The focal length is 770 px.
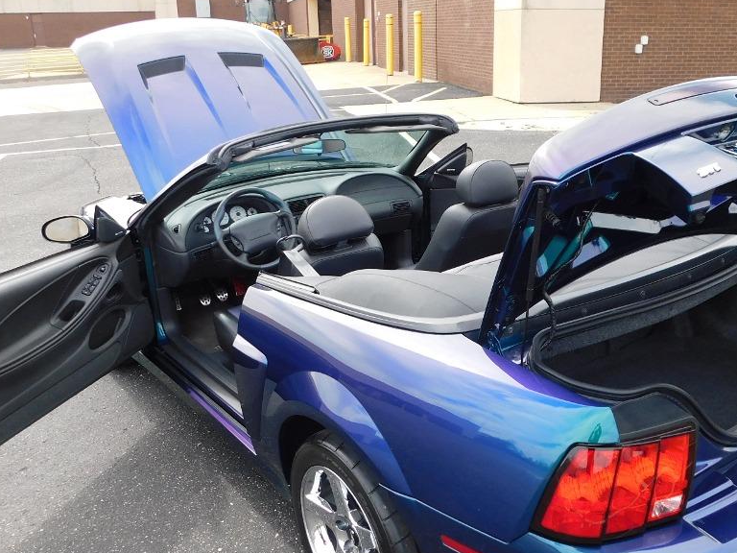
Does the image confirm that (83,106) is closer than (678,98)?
No

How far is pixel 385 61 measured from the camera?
1015 inches

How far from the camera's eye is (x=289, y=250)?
307cm

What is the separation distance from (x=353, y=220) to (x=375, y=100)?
1506 centimetres

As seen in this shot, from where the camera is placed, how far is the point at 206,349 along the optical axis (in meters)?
3.73

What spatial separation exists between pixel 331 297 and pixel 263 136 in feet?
2.88

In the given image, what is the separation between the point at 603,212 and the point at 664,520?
75 centimetres

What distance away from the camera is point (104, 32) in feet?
14.8

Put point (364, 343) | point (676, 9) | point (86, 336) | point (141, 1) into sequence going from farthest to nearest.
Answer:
point (141, 1)
point (676, 9)
point (86, 336)
point (364, 343)

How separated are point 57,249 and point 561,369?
556 centimetres

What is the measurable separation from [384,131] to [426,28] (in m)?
18.3

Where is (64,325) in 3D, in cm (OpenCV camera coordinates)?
(-117, 20, 308)

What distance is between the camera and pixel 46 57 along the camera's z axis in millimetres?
36691

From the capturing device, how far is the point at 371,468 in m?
2.09

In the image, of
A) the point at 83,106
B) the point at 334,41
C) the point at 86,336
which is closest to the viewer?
the point at 86,336

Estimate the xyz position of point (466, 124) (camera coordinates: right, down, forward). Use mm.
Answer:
(1694, -2591, 13138)

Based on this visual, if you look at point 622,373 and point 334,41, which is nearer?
point 622,373

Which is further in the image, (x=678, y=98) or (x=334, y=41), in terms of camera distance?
(x=334, y=41)

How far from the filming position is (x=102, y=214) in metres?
3.89

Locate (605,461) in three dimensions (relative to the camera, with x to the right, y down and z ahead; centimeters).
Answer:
(51, 40, 159)

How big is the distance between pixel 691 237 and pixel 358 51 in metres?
29.3

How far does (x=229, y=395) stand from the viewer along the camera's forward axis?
3130mm

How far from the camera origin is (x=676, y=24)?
1453 centimetres
